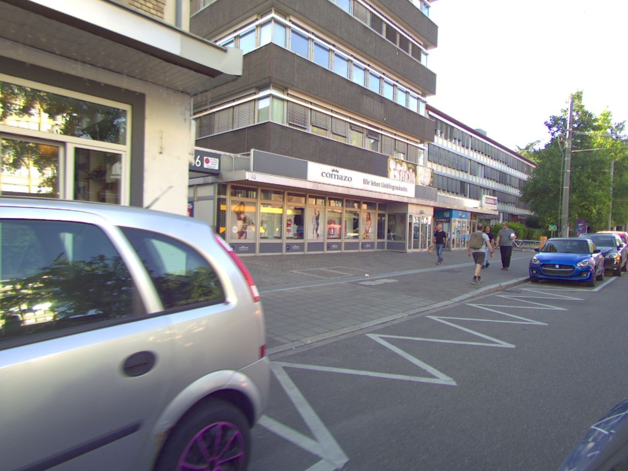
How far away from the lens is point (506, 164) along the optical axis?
70.0 m

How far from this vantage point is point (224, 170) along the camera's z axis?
14635mm

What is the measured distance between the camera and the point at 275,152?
14734 millimetres

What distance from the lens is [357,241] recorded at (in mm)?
21388

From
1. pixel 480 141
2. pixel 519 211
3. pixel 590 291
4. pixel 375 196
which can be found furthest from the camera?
pixel 519 211

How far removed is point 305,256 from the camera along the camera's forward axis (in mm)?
16250

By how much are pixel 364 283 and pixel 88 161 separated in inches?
280

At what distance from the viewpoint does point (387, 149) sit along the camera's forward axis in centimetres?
2262

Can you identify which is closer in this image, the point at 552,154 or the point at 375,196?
the point at 375,196

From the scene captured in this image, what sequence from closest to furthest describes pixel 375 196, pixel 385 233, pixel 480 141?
pixel 375 196 → pixel 385 233 → pixel 480 141

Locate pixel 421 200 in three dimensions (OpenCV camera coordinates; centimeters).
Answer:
(621, -193, 2334)

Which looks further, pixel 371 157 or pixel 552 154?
pixel 552 154

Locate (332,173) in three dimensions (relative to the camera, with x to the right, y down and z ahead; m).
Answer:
(0.80, -2.60, 17.39)

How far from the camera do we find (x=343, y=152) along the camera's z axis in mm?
18959

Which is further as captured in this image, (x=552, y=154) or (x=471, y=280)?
(x=552, y=154)

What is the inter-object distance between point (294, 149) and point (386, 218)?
904cm

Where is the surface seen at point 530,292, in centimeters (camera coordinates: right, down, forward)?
(567, 143, 1079)

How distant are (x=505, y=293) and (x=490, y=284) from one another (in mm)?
698

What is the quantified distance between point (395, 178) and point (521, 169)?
65.8 meters

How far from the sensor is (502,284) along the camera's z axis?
11.8 metres

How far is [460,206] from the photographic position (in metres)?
27.6

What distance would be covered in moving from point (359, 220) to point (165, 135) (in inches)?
627

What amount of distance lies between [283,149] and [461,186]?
45065 mm
